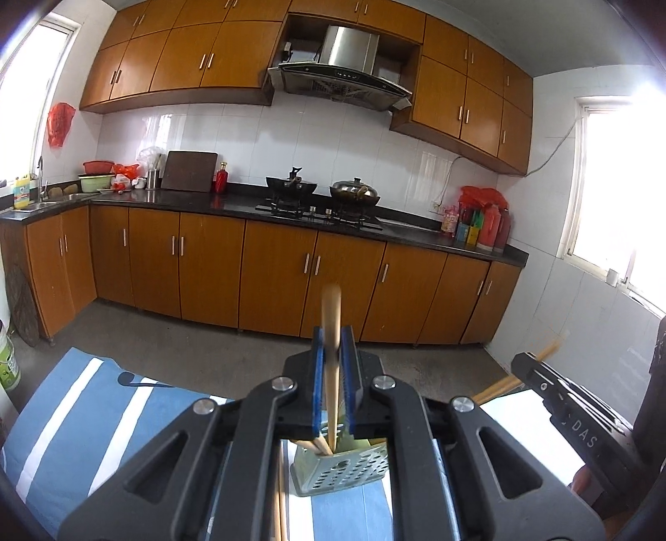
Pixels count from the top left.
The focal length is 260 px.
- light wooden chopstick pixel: <332, 333>
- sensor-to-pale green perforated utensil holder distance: 0.22 meters.
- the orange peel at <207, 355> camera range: No orange peel in this image.
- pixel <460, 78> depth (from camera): 1.22 meters.
